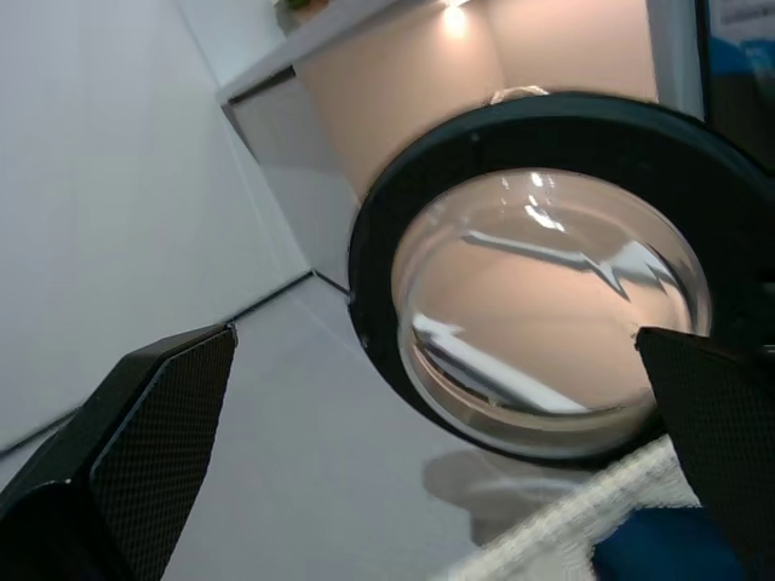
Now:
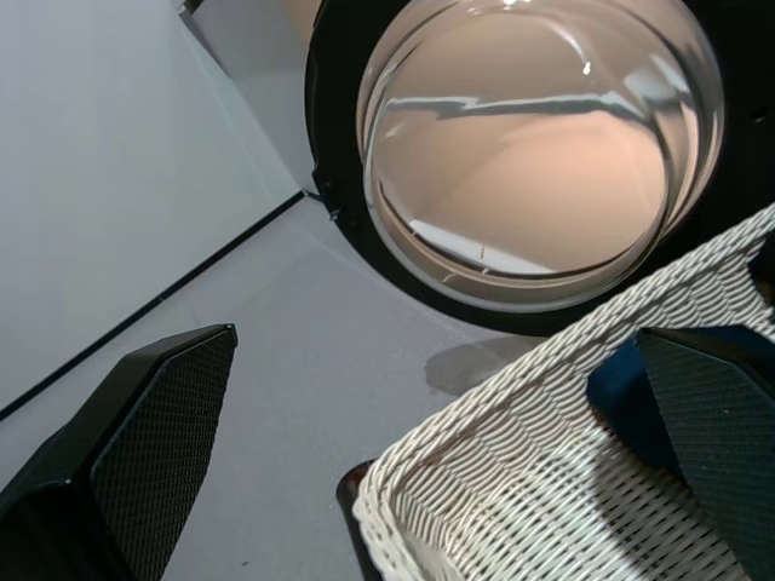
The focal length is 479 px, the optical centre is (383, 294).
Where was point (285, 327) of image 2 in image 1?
[286, 410]
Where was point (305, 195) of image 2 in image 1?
[315, 275]
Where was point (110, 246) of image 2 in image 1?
[121, 308]
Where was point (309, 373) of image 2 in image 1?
[307, 462]
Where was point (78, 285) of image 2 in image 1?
[83, 343]
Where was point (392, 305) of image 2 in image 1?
[394, 401]
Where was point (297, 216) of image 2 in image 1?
[305, 295]
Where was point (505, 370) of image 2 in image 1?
[521, 533]
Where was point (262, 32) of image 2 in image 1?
[298, 138]
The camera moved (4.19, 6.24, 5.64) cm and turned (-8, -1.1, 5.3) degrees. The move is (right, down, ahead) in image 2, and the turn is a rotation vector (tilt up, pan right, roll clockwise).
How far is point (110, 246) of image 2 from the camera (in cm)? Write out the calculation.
Match in image 1: (121, 308)
Lens distortion: small
Without the rotation = (121, 308) rotated by (8, 1.1, -5.3) degrees = (132, 265)
Parallax in x = 132 - 110 = 22 px
Pixels from centre = 132 - 383 = -251 px
Depth = (focal length * move right - pixels from centre * move ahead) / parallax = (479 * 4.19 - (-251) * 5.64) / 22 = (2007.01 - (-1415.64)) / 22 = 3422.65 / 22 = 155.6 cm
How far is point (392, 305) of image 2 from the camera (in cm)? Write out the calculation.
Match in image 1: (394, 401)
Lens distortion: small
Without the rotation = (394, 401) rotated by (8, 1.1, -5.3) degrees = (409, 331)
Parallax in y = 331 - 305 = 26 px
Pixels from centre = 331 - 294 = 37 px
Depth = (focal length * move down - pixels from centre * move ahead) / parallax = (479 * 6.24 - 37 * 5.64) / 26 = (2988.96 - 208.68) / 26 = 2780.28 / 26 = 106.9 cm
